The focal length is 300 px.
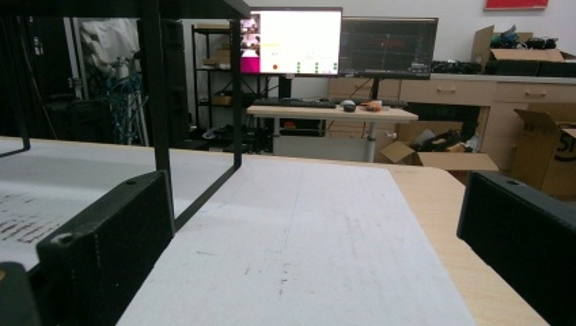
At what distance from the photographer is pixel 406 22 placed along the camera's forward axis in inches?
61.59

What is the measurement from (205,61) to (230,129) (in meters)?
0.759

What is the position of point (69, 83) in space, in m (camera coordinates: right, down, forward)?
(-1.623, -0.586, 2.181)

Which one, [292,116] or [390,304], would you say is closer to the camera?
[390,304]

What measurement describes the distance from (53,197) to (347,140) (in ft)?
5.426

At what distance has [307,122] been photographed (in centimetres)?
284.8

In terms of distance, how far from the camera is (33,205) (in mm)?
294

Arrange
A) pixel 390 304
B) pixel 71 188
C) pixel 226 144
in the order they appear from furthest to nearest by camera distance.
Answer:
pixel 226 144 → pixel 71 188 → pixel 390 304

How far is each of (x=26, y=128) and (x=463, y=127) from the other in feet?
8.888

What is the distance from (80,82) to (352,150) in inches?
82.66

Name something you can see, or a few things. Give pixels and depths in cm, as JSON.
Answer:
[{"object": "table", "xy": [436, 204], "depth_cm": 38.2}]

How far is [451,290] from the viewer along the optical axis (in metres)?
0.198

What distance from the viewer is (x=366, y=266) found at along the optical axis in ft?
0.720

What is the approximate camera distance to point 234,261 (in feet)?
0.720

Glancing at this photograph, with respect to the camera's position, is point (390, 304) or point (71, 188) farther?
point (71, 188)

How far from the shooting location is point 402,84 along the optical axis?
2.358m

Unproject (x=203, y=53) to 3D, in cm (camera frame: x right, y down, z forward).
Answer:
(-94.2, -120.7, 327.3)

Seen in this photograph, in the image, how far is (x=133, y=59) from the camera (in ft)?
7.857
